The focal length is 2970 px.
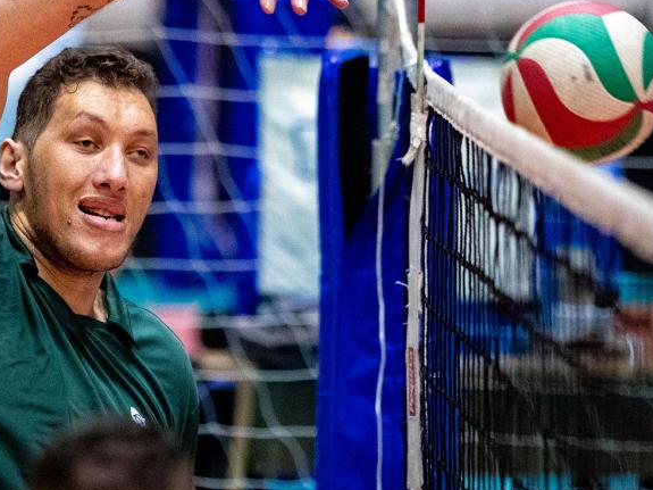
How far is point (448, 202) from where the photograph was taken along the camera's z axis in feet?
17.4

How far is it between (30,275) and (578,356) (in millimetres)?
1115

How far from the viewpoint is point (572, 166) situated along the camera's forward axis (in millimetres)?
3549

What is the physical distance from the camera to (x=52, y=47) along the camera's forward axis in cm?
1191

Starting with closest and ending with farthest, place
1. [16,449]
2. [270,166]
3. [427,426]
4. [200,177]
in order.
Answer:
1. [16,449]
2. [427,426]
3. [270,166]
4. [200,177]

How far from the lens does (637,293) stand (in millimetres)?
5355

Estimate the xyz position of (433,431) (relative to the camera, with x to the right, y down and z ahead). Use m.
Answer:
(0.20, 0.35, 5.58)

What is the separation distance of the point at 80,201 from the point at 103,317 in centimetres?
32

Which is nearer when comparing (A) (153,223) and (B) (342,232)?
(B) (342,232)

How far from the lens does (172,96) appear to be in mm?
17054

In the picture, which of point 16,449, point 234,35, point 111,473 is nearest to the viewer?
point 111,473

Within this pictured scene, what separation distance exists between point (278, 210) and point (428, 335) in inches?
248

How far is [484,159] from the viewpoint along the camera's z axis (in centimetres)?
485

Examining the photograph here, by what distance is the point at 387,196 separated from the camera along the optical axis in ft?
20.2

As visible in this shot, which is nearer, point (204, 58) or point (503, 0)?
point (204, 58)

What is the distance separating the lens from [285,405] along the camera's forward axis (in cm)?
1015

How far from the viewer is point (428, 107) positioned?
219 inches

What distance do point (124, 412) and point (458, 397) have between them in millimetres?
727

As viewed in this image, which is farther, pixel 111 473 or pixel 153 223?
pixel 153 223

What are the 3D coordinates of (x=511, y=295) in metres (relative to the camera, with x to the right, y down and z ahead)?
(0.30, 0.08, 4.80)

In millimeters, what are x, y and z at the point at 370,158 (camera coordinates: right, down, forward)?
(98, -191, 6564)

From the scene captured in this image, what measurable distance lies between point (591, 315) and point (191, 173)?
12.0 m

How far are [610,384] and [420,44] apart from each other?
1.67 meters
